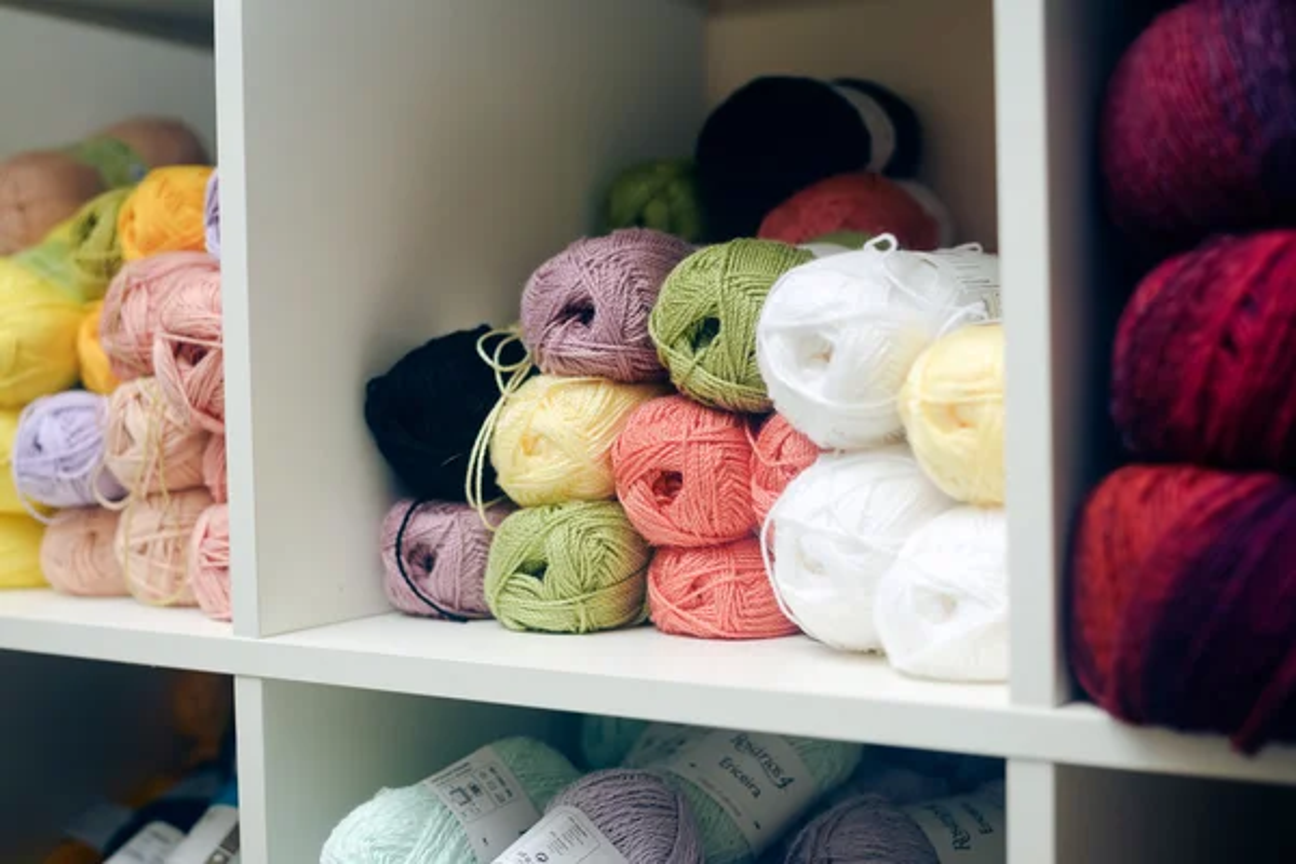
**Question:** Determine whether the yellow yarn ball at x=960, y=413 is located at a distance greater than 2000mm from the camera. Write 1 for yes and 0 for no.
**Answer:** 0

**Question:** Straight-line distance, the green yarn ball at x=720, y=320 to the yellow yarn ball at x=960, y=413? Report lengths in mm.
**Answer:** Approximately 135mm.

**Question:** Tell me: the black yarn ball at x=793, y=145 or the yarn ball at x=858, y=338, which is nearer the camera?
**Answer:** The yarn ball.

